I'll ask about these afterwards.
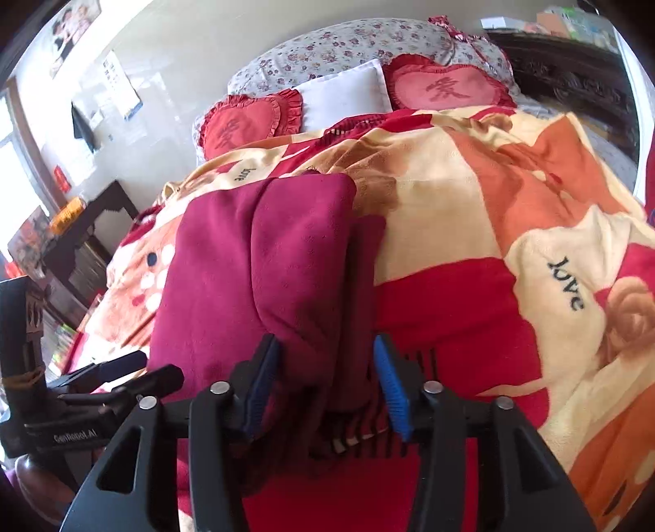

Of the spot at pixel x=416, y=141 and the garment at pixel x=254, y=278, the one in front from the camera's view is the garment at pixel x=254, y=278.
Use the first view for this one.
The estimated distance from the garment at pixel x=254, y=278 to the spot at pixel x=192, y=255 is 9.2 cm.
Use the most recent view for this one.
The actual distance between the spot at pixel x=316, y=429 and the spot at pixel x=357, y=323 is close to 7.0 cm.
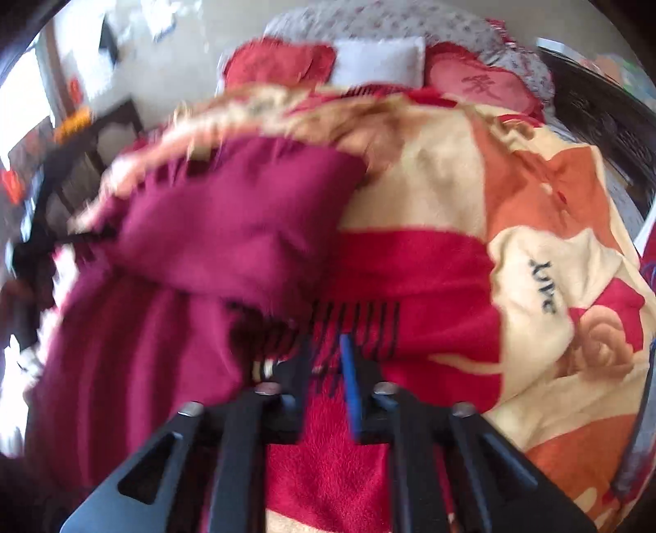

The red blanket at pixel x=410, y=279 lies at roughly 16.5 cm from the camera.
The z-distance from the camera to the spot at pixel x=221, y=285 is 15.8 cm.
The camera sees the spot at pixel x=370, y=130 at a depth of 22.2 cm.
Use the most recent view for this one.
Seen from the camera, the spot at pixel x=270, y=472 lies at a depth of 10.8 cm.
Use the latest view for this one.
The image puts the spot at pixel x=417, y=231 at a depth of 18.1 cm.
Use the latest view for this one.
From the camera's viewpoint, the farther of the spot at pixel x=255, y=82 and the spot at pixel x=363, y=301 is the spot at pixel x=255, y=82.
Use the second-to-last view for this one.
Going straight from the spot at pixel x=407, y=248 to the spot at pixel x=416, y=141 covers 15.9 cm.
